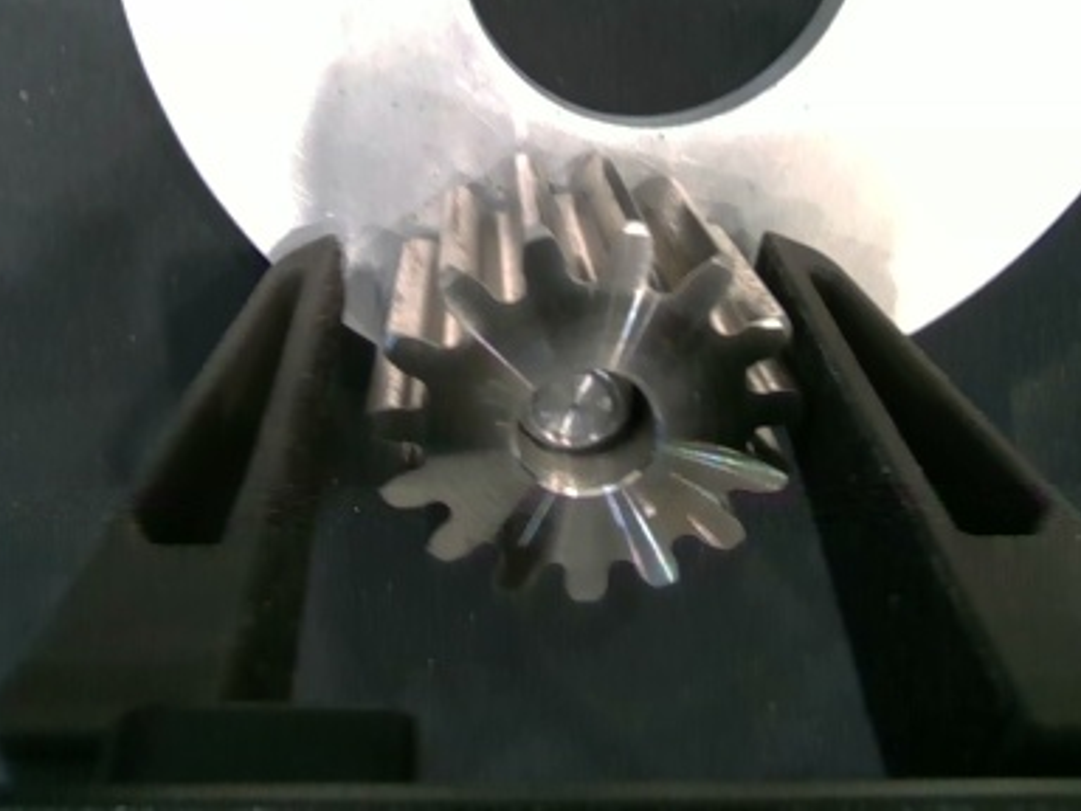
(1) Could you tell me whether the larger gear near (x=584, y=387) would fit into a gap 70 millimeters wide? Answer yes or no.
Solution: Yes.
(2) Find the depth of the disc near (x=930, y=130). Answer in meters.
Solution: 0.120
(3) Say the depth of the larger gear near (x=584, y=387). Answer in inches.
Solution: 4.2
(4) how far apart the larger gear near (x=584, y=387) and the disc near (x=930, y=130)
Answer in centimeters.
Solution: 6.0
